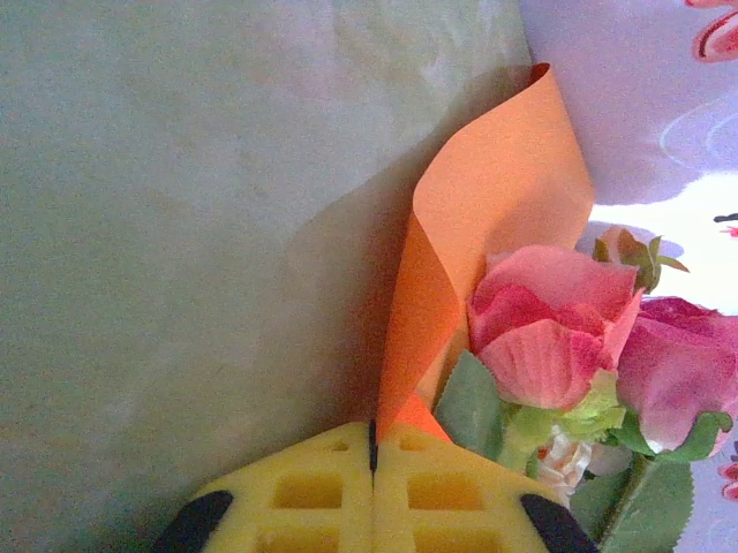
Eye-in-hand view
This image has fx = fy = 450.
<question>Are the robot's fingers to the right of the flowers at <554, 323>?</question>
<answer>No.</answer>
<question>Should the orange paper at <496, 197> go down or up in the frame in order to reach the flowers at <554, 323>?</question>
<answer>Down.</answer>
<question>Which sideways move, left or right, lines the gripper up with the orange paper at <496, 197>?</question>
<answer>Right.</answer>
